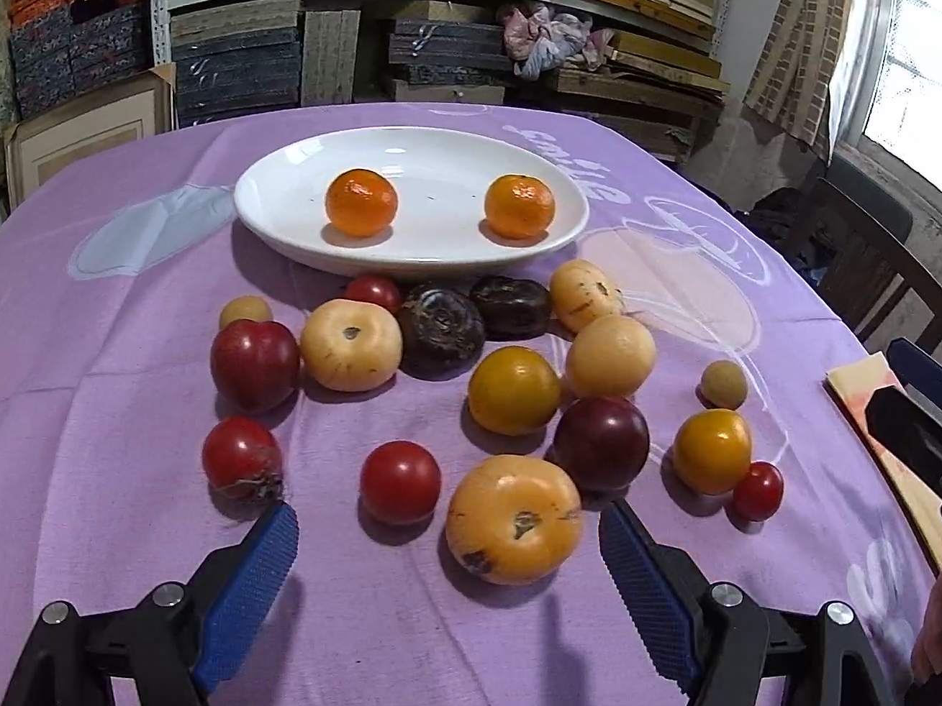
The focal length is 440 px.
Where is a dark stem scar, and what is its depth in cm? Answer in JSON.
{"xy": [524, 523], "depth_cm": 13.3}
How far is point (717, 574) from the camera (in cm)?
15.5
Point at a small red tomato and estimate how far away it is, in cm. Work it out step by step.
Pixel: (399, 482)
Opposite edges: (400, 441), (400, 527)
Apparent size = 527 - 441 = 86 px
Physical size ≈ 3.0 cm
Distance = focal length * physical size / apparent size = 440 * 3.0 / 86 = 15.3 cm
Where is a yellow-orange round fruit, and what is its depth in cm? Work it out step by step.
Pixel: (513, 389)
Opposite edges: (473, 372), (556, 413)
Apparent size = sqrt((556 - 473)^2 + (413 - 372)^2) = 93 px
Physical size ≈ 3.8 cm
Distance = focal length * physical size / apparent size = 440 * 3.8 / 93 = 18.0 cm
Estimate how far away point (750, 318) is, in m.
0.292
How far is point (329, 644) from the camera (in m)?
0.127
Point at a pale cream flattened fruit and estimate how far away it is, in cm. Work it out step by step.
Pixel: (351, 344)
Opposite edges: (299, 345), (402, 345)
Apparent size = 402 - 299 = 103 px
Physical size ≈ 4.6 cm
Distance = focal length * physical size / apparent size = 440 * 4.6 / 103 = 19.7 cm
